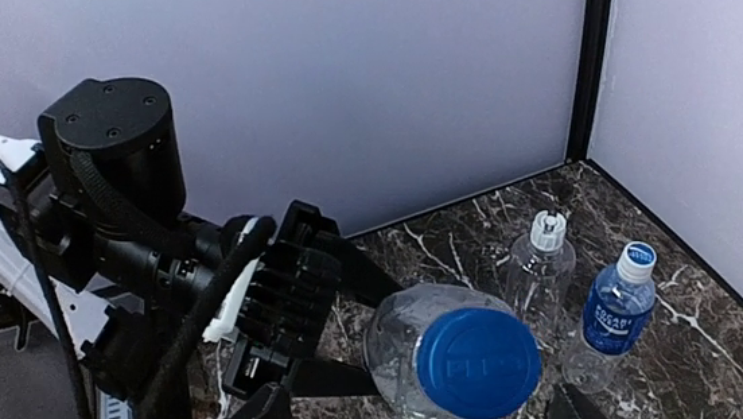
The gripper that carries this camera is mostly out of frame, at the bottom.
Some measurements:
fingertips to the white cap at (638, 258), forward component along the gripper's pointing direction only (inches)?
Approximately 8.8 in.
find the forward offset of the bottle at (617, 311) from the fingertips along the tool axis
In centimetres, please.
Approximately 21.6 cm.
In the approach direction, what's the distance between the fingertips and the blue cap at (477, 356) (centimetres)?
Approximately 1.3 cm.
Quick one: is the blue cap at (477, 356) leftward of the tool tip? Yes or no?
No.
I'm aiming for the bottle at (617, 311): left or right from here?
Right.
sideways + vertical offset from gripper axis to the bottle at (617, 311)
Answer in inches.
Right 6.8 in / down 7.0 in.
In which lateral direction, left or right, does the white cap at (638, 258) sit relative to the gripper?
Right.
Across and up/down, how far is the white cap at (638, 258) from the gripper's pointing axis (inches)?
Right 7.2 in / down 4.9 in.
